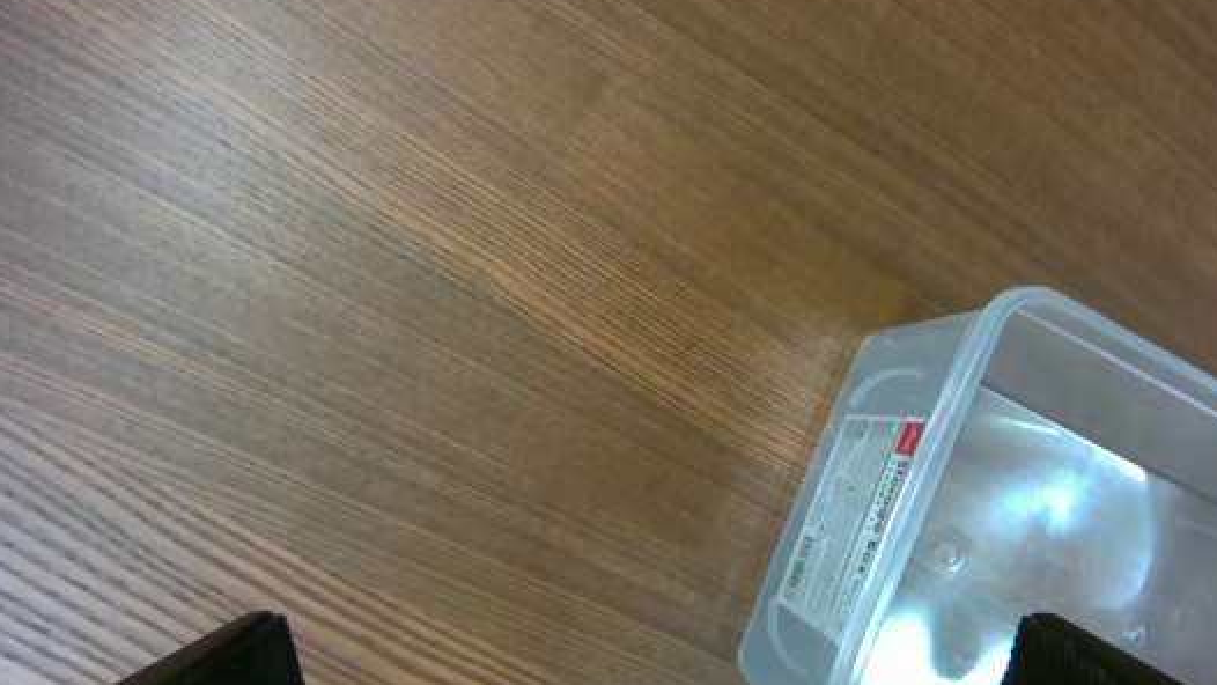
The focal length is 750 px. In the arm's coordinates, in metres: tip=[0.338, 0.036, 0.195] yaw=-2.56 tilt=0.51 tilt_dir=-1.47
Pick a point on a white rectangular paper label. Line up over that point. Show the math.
White rectangular paper label: pixel (871, 459)
Where the gripper would land: (521, 462)
Gap right in the picture ≈ 0.122 m
Gap up in the picture ≈ 0.005 m
Picture right, in the arm's axes = (cos(yaw), sin(yaw)) = (cos(-2.56), sin(-2.56)) = (-0.836, -0.549)
Picture up, in the arm's axes = (-sin(yaw), cos(yaw)) = (0.549, -0.836)
Move = gap right · picture right + gap up · picture up = 0.122 · (-0.836, -0.549) + 0.005 · (0.549, -0.836) = (-0.099, -0.071) m
Target = tip + move = (0.338, 0.036) + (-0.099, -0.071) = (0.239, -0.035) m
Distance to move = √((-0.099)² + (-0.071)²) = 0.122 m
Lined up already (within 0.02 m)? 0.122 ≥ 0.02, so no
